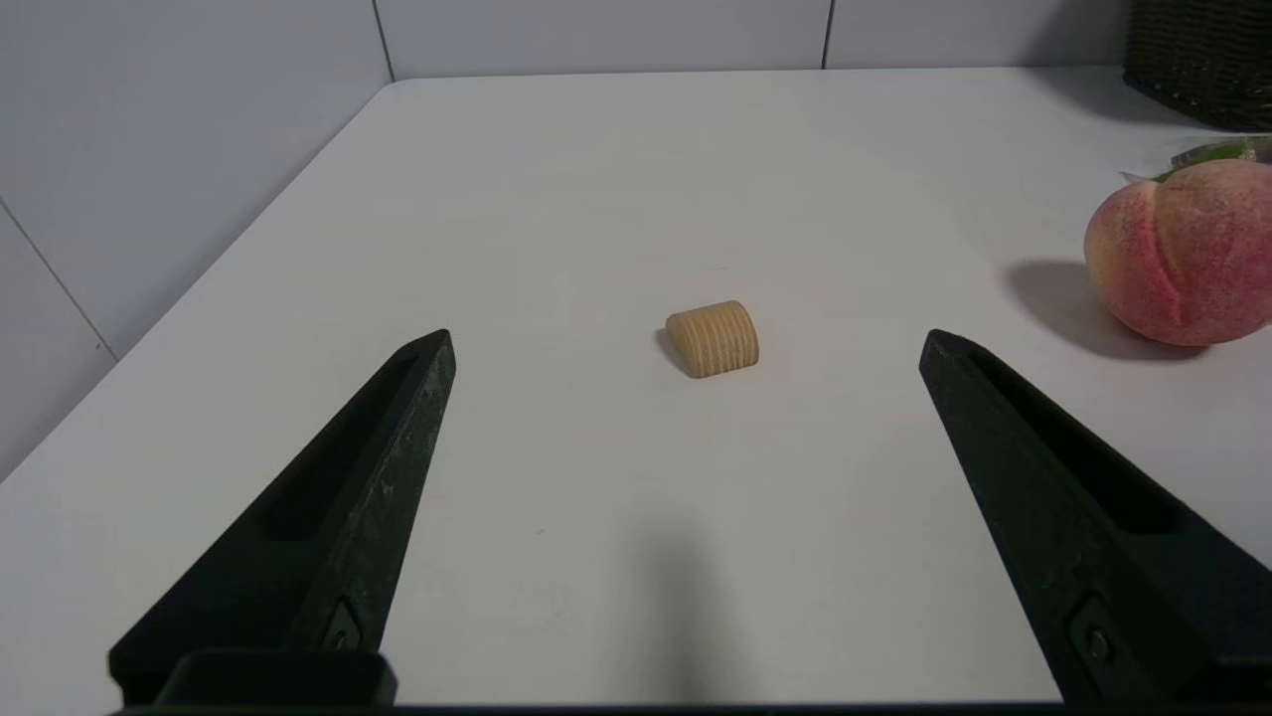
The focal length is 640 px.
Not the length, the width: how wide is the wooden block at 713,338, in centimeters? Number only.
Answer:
4
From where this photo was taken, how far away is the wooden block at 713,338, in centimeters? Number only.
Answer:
29
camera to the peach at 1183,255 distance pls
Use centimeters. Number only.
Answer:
27
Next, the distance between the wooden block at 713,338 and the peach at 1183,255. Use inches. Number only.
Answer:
8
